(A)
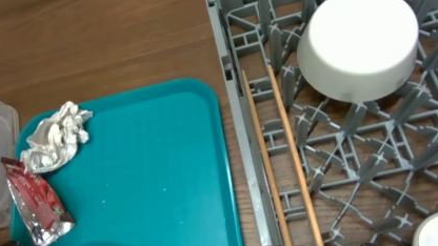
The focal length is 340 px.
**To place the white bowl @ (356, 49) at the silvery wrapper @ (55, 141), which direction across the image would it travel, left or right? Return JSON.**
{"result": "left"}

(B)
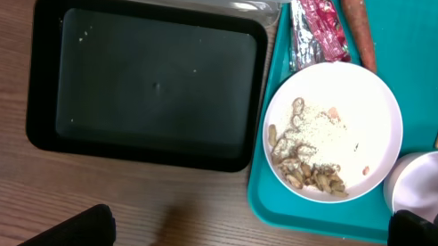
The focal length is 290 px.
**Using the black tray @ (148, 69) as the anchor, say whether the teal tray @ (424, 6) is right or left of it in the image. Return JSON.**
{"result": "right"}

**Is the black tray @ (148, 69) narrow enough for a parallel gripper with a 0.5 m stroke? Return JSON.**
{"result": true}

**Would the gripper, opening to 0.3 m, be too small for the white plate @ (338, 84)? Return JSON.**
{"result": false}

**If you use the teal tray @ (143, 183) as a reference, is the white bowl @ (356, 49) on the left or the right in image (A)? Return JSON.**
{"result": "right"}

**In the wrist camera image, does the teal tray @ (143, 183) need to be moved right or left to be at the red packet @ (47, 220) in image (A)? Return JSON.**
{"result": "left"}

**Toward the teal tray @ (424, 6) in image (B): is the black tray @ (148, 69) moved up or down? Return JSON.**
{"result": "up"}

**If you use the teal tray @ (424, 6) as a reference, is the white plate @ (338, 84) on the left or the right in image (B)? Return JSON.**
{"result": "left"}

